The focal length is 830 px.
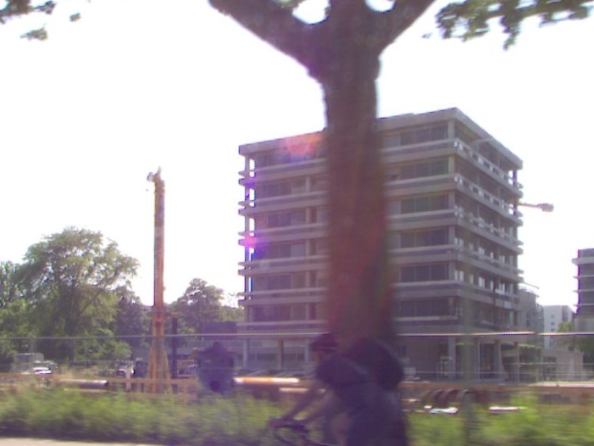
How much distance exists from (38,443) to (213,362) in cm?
1061

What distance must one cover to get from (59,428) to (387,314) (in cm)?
801

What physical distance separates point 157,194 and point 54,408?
52678 millimetres

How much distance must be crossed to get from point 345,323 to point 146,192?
201ft

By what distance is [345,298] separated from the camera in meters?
8.67

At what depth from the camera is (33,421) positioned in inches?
571

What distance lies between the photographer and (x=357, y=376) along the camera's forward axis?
21.1ft

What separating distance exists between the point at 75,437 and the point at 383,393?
9.06 metres

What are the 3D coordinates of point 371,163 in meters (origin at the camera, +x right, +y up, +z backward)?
(0.73, 0.57, -8.84)

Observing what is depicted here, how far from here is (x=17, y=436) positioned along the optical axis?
1444 cm

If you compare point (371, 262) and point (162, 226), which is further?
point (162, 226)

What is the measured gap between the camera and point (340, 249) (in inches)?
346

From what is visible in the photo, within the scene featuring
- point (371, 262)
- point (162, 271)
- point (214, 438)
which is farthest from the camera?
point (162, 271)

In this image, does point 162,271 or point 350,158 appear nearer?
point 350,158

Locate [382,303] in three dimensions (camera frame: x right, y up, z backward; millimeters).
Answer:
(852, -797, -8632)

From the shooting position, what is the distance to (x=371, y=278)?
8650mm

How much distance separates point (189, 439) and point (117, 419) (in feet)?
5.27

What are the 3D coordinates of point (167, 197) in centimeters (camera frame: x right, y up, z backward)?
(-1055, 200, -6697)

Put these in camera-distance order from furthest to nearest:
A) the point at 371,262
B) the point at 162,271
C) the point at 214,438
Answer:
the point at 162,271 > the point at 214,438 > the point at 371,262

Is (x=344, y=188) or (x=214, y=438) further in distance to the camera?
(x=214, y=438)

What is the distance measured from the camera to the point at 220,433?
13.0 m

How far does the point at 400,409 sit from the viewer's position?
20.7 ft

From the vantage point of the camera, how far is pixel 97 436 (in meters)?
13.7
